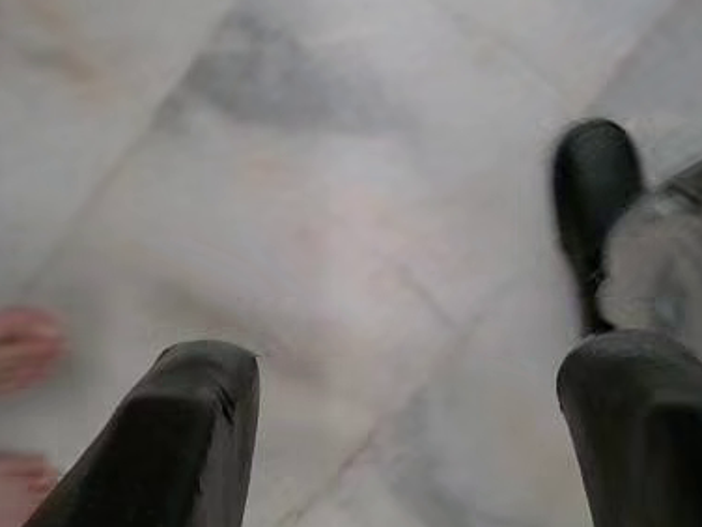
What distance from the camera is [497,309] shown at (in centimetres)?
62.0

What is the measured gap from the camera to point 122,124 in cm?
65.9

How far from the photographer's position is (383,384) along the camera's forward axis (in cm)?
64.3

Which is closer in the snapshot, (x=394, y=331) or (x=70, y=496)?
(x=70, y=496)

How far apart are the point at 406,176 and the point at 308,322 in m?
0.15

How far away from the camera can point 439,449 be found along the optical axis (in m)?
0.64

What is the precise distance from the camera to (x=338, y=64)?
0.62m

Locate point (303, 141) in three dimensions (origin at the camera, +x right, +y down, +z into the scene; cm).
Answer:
(-4.0, -10.0, 63.2)

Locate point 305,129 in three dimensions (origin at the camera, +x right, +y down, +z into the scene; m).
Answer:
(-0.038, -0.109, 0.631)

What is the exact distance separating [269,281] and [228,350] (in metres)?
0.56

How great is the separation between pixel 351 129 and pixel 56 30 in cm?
26.8

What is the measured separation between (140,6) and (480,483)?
19.37 inches

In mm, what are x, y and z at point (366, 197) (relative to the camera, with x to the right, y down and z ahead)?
(12, -54, 627)

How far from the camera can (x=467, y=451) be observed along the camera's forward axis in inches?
25.14

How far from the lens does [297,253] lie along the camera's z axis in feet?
2.11

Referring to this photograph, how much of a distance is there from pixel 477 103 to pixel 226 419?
1.826ft

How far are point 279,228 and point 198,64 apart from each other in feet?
0.49

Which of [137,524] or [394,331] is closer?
[137,524]

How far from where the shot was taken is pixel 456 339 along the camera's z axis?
62.8cm

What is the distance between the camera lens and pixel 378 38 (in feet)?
2.01

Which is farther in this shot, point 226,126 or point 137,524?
point 226,126
